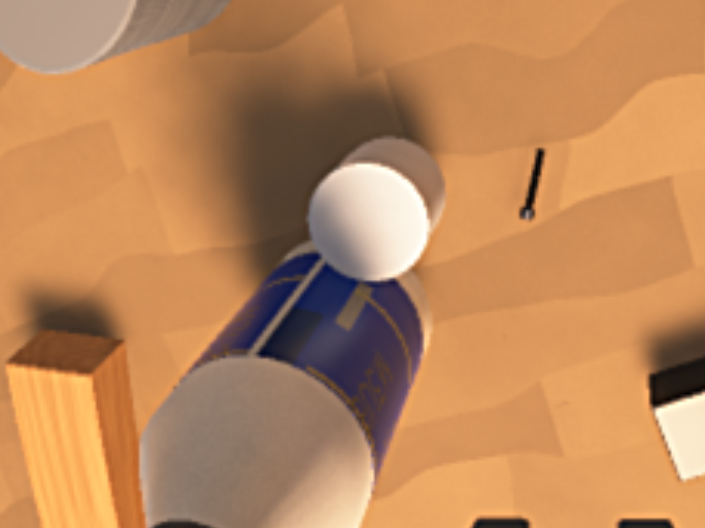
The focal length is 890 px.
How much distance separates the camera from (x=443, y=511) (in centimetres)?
32.6

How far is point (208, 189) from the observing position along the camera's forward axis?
302 millimetres

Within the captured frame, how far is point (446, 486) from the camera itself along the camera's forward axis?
322 mm

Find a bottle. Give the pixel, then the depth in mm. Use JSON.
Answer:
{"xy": [267, 452], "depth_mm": 194}

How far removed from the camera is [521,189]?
0.901 ft

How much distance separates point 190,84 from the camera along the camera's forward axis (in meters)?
0.290

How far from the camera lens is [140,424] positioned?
1.137 feet

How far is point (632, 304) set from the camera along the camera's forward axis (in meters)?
0.278

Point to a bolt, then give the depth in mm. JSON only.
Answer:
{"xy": [533, 186], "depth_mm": 270}

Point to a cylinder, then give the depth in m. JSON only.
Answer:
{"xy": [378, 208], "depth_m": 0.254}

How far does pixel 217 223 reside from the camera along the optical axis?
1.003ft
